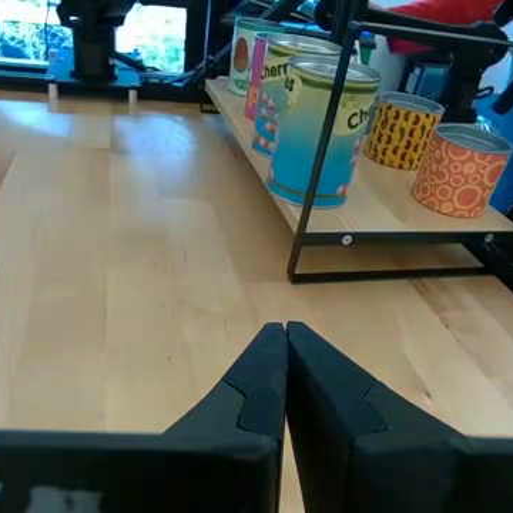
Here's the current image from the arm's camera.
L/R offset from the gripper to the orange-patterned can at (466, 156): right by 16.9 centimeters
Camera frame vertical offset sign from the gripper's centerline for the orange-patterned can at (466, 156): up
